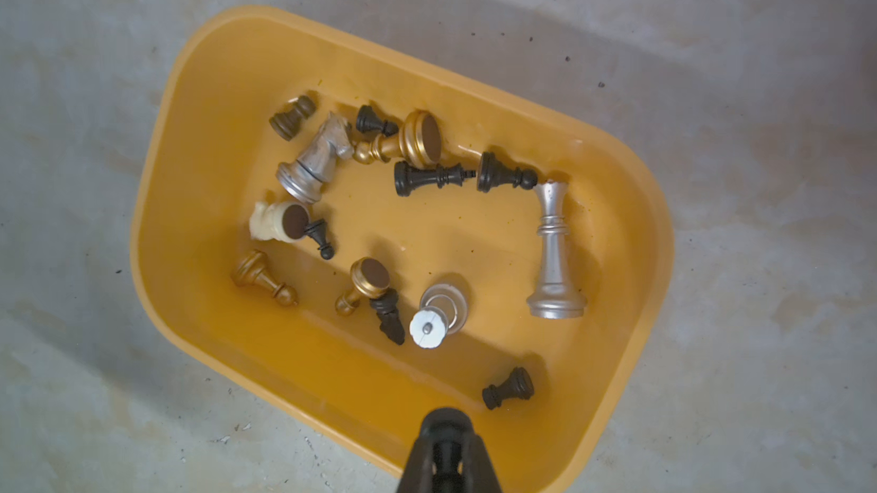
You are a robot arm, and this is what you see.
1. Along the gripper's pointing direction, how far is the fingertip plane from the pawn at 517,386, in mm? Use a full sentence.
In the gripper's forward direction, the gap from the tips to the pawn at 517,386 measures 82mm.
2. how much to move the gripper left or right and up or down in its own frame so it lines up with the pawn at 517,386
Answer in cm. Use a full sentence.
Aligning the claw with the pawn at 517,386 in the end effector's frame takes 3.7cm right and 7.3cm down.
